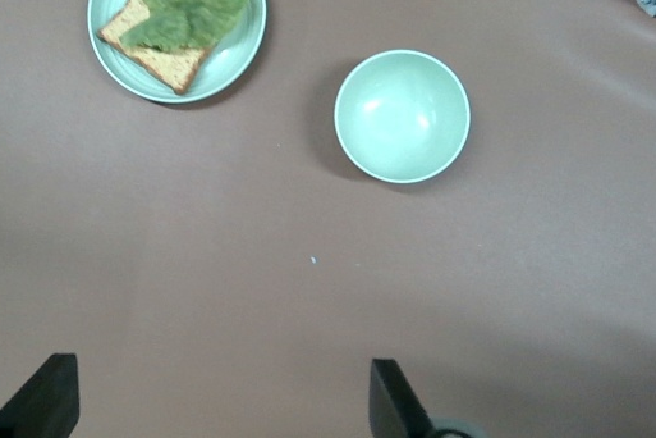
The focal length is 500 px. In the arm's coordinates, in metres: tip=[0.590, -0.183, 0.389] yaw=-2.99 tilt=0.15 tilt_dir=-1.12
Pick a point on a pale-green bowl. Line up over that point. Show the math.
Pale-green bowl: at (400, 108)
Spot straight below the gripper: (264, 273)
Error right in the image ≈ 0.154 m
Error up in the image ≈ 0.178 m
Image right, in the arm's axes = (cos(yaw), sin(yaw)) = (cos(-2.99), sin(-2.99)) = (-0.989, -0.151)
Image up, in the arm's axes = (-sin(yaw), cos(yaw)) = (0.151, -0.989)
Move = error right × image right + error up × image up = 0.154 × (-0.989, -0.151) + 0.178 × (0.151, -0.989) = (-0.125, -0.199) m
Target = tip + move = (0.590, -0.183) + (-0.125, -0.199) = (0.465, -0.382) m
Length of the move = √((-0.125)² + (-0.199)²) = 0.235 m
Already lined up (within 0.02 m)? 0.235 ≥ 0.02, so no
